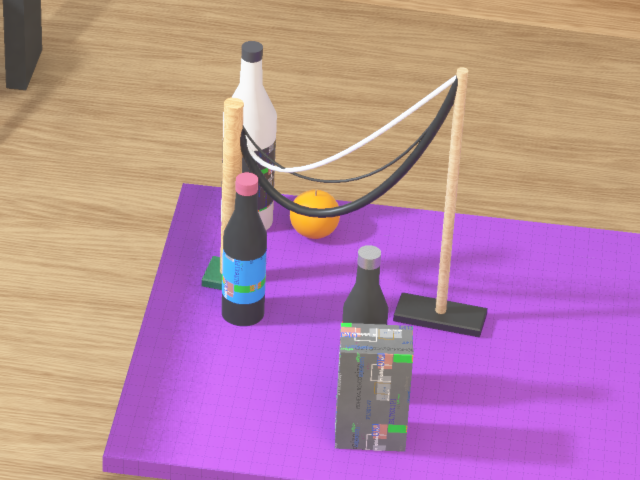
Q: Need depth of point column 26, row 357 from the camera. Answer in m.
A: 4.67 m
Q: Who is nearer to the camera, point column 604, row 25 or the box seen at column 373, row 387?
A: The box seen at column 373, row 387
Q: Say the depth of the bottle seen at column 244, row 257. Answer in m.
A: 3.50 m
Q: What's the distance to point column 286, row 178 from the camera position (m)?
A: 5.14 m
Q: How far is the box seen at column 373, row 387 to point column 332, row 359 (m)?
A: 0.22 m
